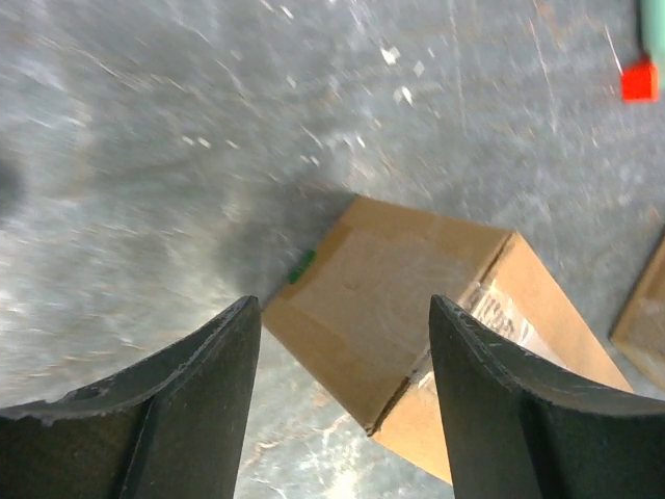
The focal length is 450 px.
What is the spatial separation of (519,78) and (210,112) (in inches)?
8.58

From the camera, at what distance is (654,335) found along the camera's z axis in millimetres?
424

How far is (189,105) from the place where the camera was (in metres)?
0.214

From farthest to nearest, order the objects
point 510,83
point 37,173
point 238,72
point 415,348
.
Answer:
point 510,83 → point 238,72 → point 37,173 → point 415,348

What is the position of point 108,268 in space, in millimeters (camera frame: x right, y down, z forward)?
(-105, 9, 214)

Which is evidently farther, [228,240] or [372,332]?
[228,240]

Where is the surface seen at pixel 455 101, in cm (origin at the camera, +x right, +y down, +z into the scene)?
(8.0, -9.6, 28.9)

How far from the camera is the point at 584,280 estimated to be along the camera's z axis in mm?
409

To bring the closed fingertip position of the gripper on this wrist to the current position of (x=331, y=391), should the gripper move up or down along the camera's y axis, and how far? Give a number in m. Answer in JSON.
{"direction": "down", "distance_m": 0.037}

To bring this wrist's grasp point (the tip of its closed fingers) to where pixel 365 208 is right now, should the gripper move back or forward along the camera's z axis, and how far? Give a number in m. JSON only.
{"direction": "forward", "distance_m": 0.100}

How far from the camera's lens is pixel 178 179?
8.61 inches

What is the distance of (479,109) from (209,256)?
0.660 ft

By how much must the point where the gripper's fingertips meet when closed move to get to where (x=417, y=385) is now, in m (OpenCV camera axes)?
(0.026, 0.029, 0.009)

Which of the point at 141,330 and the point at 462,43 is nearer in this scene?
the point at 141,330

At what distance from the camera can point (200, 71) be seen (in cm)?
21.3

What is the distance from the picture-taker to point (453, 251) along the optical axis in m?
0.181

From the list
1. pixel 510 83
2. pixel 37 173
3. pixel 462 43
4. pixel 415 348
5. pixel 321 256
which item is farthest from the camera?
pixel 510 83

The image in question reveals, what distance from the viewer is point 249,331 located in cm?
13.2

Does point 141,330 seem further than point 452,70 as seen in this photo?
No

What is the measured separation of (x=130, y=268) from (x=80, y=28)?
105 millimetres

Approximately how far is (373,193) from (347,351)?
0.119m

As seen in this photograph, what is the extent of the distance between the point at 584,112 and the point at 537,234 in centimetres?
10.5

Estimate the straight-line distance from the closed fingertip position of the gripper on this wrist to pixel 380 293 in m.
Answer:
0.049

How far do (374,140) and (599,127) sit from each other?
0.745ft

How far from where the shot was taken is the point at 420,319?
17.1cm

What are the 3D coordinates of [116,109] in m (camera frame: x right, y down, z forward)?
(-0.094, -0.061, 0.200)

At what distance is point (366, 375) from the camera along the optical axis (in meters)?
0.170
